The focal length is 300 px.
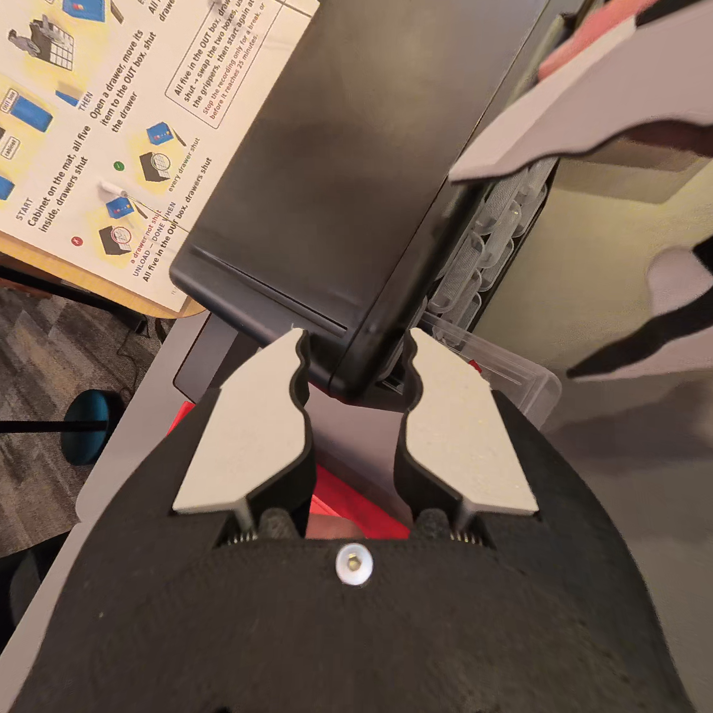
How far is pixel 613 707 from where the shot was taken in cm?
3.6

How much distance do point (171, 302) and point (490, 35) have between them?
0.851 ft

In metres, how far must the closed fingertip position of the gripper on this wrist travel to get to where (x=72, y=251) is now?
0.231

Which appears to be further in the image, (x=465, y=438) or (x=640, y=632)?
(x=465, y=438)

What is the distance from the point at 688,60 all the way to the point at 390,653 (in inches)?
5.59

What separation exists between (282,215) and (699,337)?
0.635 ft

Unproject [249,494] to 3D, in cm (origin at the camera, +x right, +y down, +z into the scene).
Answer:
(-2.2, 2.9, 6.3)

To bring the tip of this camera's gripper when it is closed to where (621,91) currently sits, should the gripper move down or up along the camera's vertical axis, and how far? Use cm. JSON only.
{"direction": "up", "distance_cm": 6.2}

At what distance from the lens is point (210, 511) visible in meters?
0.060

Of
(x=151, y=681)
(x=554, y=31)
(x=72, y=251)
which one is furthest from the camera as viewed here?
(x=72, y=251)

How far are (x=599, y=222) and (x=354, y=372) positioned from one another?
0.332 metres

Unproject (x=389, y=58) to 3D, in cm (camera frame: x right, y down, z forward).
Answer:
(1.8, -16.2, 16.3)

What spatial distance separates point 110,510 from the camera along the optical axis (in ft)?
0.198

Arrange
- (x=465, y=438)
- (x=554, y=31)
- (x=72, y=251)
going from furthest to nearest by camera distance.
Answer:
(x=72, y=251)
(x=554, y=31)
(x=465, y=438)

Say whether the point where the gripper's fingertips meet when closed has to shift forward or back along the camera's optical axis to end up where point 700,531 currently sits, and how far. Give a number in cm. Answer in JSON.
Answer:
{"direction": "forward", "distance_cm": 9.1}

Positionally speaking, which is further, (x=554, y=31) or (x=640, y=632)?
(x=554, y=31)

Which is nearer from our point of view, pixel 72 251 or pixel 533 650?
pixel 533 650

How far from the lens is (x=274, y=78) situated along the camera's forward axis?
0.797ft

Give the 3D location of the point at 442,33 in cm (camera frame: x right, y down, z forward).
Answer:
(4.4, -16.6, 15.3)

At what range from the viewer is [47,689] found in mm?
40

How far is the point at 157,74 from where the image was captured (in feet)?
0.726

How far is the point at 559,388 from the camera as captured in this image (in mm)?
165

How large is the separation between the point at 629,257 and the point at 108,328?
2.189 metres

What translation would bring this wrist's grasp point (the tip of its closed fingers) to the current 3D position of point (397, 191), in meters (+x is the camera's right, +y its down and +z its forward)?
(0.019, -0.069, 0.001)

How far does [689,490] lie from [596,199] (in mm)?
279

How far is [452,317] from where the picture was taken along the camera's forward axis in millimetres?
237

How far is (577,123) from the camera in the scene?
0.089m
